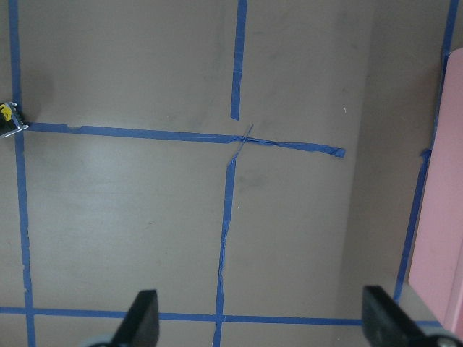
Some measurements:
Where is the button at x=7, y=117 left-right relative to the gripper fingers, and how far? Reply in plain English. The horizontal offset in the image from the tool tip to the button at x=7, y=117 is 24.5cm to the left.
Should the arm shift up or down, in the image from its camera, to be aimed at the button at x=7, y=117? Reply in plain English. To point straight at the button at x=7, y=117, the robot's hand shifts in its camera picture up.
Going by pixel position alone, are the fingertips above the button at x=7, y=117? No.
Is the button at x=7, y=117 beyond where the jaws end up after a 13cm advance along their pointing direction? yes
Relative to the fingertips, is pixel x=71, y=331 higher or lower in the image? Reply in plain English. In the image, pixel x=71, y=331 appears lower than the fingertips.
